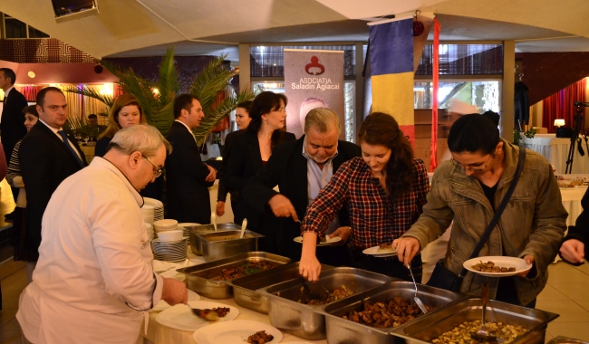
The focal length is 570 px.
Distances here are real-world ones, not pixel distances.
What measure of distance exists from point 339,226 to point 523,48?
25.8 feet

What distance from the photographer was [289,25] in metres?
7.16

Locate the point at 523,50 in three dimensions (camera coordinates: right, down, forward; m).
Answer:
(3.82, -2.03, 9.55)

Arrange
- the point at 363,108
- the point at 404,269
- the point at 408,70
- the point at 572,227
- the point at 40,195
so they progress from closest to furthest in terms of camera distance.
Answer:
the point at 572,227 < the point at 404,269 < the point at 40,195 < the point at 408,70 < the point at 363,108

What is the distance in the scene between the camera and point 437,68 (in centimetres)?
634

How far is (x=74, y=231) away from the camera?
176 cm

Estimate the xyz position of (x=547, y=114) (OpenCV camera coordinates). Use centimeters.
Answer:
(682, -155, 1541)

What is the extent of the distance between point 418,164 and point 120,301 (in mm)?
1294

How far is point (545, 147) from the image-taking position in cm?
949

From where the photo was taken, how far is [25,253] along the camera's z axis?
11.4ft

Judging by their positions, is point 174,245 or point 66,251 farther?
point 174,245

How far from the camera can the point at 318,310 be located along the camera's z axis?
171 cm

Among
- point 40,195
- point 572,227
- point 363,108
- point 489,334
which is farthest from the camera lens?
point 363,108

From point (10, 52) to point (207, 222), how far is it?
1075cm

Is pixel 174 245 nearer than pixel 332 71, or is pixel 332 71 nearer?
pixel 174 245

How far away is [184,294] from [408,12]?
16.8 feet

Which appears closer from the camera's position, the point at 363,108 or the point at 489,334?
the point at 489,334

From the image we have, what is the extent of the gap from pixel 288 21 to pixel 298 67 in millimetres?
585

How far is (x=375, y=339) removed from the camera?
1.56 m

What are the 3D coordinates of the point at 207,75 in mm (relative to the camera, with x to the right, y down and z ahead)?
(-971, -1071, 6352)

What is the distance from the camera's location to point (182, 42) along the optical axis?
27.6 ft

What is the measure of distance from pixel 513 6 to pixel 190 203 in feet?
15.0

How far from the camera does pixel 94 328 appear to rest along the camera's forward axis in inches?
73.1
